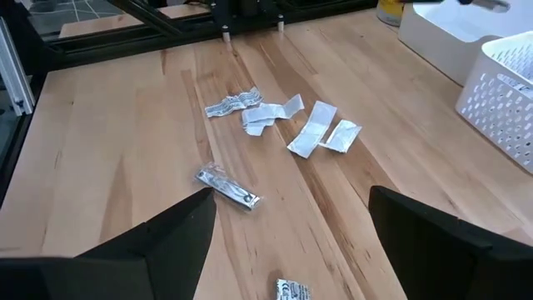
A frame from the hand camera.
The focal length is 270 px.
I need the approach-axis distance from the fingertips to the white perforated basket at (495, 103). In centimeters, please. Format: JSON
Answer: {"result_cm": 20.1}
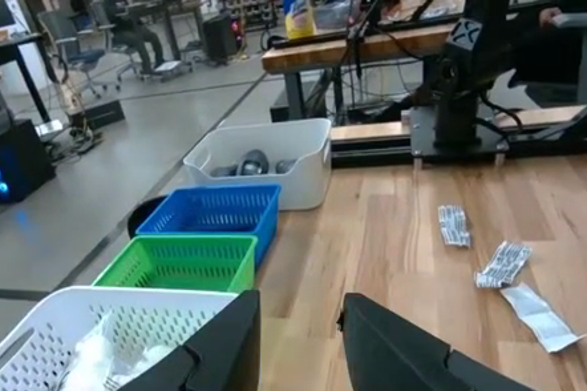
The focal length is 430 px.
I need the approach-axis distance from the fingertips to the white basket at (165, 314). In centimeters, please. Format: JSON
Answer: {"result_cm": 21.8}
